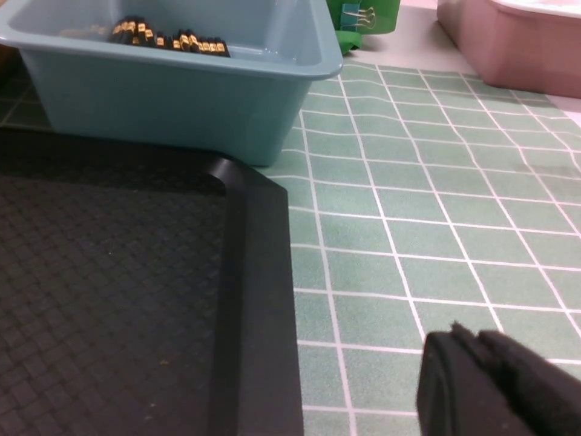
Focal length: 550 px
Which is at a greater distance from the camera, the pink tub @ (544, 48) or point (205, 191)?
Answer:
the pink tub @ (544, 48)
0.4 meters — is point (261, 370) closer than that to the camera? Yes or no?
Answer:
yes
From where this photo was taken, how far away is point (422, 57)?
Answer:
approximately 0.664 meters
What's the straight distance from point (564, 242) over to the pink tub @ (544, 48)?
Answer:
approximately 0.272 meters
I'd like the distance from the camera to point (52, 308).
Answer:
approximately 0.275 meters
